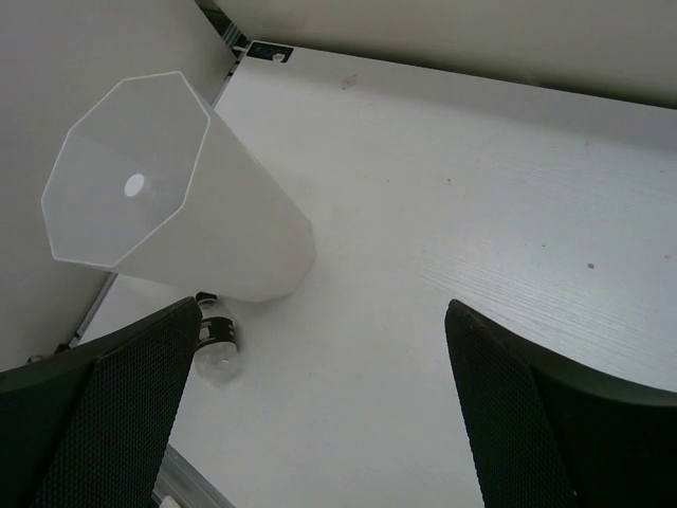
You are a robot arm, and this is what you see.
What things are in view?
White octagonal container, small bottle, dark gripper fingers, white surface
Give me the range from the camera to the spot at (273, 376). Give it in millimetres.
591
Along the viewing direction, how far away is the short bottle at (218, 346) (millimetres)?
581
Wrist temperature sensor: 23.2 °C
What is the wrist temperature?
23.2 °C
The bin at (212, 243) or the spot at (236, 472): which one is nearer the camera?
bin at (212, 243)
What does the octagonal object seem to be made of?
It seems to be made of white plastic.
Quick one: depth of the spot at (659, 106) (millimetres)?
512
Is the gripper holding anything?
No, nothing is between the gripper's fingers.
